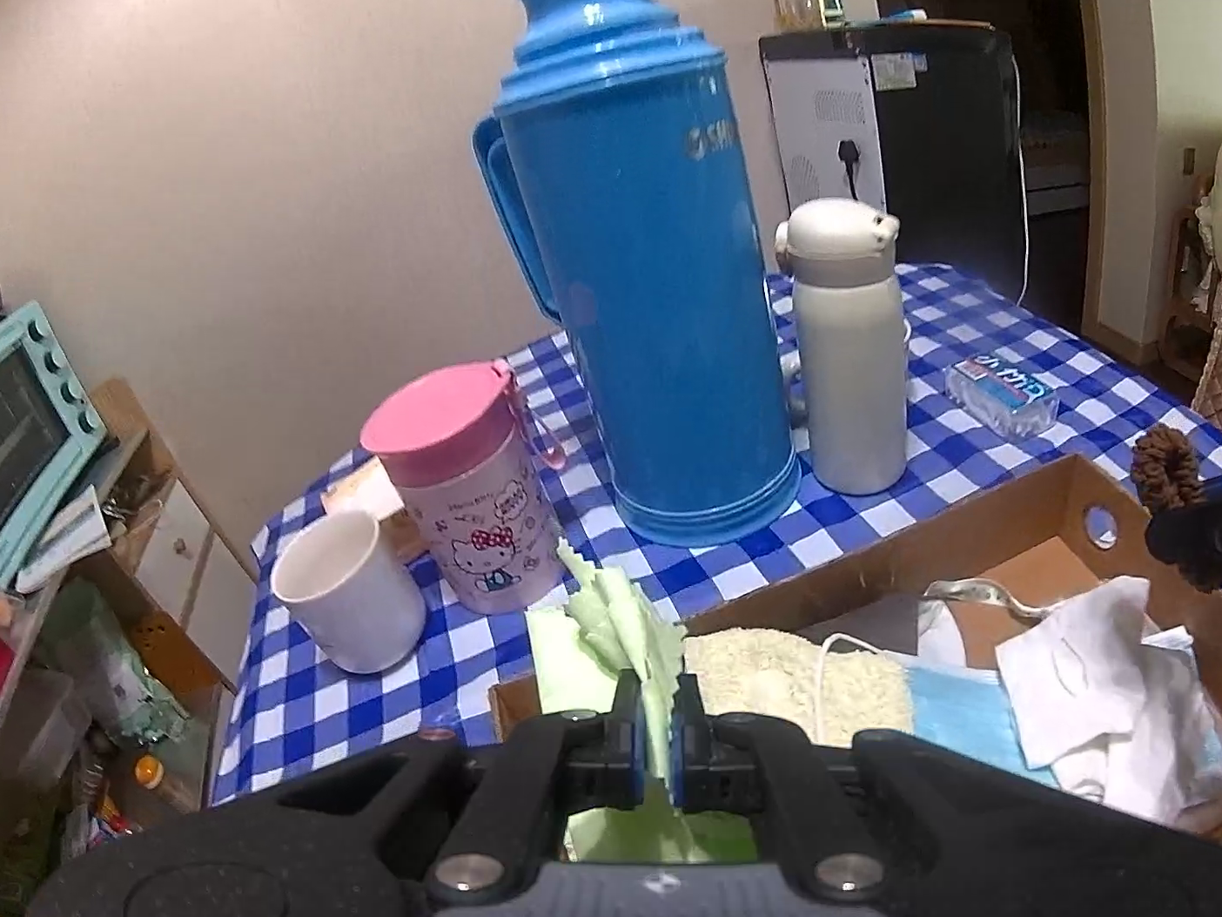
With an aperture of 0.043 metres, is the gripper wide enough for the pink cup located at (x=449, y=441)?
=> no
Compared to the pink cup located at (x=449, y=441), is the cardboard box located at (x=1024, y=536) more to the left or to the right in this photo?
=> right
